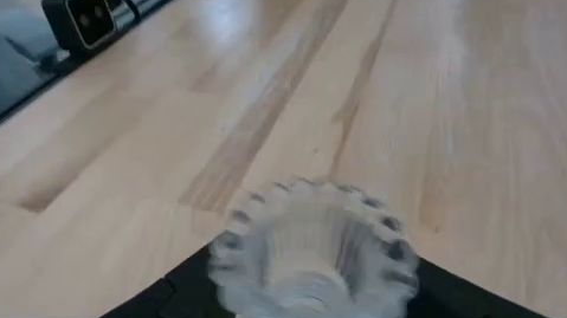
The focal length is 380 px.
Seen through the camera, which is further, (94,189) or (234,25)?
(234,25)

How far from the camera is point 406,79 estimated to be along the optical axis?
11.55 inches

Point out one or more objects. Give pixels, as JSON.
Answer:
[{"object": "clear glass holder", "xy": [313, 273]}]

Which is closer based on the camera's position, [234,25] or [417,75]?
[417,75]

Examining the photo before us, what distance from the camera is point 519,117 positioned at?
10.11 inches

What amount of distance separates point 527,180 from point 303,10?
0.893 feet

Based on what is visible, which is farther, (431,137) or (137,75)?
(137,75)

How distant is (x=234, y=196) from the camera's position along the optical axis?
0.676ft

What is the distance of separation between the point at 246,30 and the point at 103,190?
0.221 meters

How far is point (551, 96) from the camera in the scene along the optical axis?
27.5cm

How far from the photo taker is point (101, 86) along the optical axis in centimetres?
29.5

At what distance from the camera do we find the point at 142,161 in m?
0.229

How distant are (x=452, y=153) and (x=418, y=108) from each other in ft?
0.155

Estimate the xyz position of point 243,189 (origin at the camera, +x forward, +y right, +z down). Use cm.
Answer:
(21.0, -2.3, 1.7)

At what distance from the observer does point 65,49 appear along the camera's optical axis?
1.037 ft

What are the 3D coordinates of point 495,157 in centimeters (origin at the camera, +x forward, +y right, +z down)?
(22.8, 12.1, 0.0)

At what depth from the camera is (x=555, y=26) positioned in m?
0.357

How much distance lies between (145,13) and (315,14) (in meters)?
0.180
